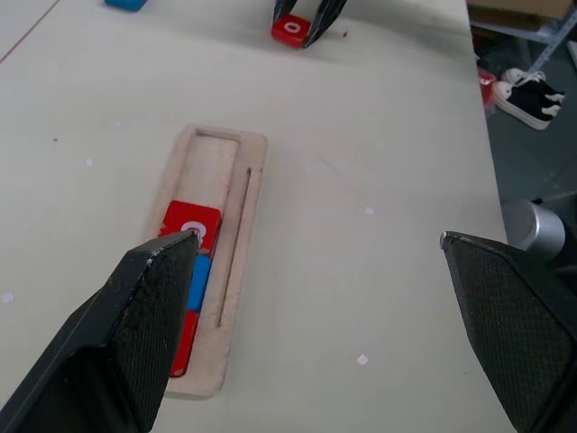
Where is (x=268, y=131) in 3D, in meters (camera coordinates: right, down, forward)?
(-0.015, -0.064, 0.260)

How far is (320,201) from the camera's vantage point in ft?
0.777

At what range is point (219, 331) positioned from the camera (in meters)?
0.185

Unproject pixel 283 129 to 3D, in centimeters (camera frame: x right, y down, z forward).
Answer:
(-0.4, -6.6, 26.3)

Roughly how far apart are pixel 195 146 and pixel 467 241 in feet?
0.642

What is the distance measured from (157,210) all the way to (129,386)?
6.52 inches

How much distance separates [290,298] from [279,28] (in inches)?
9.61

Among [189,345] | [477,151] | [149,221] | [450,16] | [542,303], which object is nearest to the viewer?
[542,303]

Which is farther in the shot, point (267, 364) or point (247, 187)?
point (247, 187)

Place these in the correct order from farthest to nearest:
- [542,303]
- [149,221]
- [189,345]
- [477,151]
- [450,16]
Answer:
1. [450,16]
2. [477,151]
3. [149,221]
4. [189,345]
5. [542,303]

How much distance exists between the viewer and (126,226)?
0.212 m

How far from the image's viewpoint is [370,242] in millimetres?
226

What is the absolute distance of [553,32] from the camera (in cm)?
129.4

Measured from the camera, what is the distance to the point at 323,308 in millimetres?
201

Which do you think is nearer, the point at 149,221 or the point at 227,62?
the point at 149,221

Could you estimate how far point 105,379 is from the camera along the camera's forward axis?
59mm

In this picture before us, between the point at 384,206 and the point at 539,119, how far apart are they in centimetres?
141.8

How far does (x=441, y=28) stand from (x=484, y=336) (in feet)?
1.250

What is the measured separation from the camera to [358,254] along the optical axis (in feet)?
0.724

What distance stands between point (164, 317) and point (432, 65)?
1.130ft

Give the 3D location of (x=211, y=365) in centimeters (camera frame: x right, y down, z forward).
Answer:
(-3.9, 7.3, 17.7)

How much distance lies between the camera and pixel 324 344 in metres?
0.191

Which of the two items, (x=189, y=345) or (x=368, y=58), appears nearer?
(x=189, y=345)
